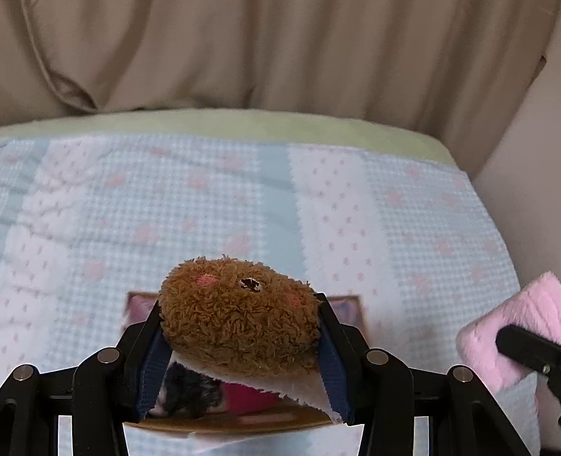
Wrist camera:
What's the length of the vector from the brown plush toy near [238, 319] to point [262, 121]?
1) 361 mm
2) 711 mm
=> 2
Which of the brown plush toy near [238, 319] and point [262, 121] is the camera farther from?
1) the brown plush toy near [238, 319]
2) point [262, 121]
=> 2
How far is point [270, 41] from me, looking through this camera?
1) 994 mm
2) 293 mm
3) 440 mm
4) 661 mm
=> 4
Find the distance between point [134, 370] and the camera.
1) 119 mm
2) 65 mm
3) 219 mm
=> 2
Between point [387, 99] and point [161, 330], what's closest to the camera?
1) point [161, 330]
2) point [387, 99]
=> 1
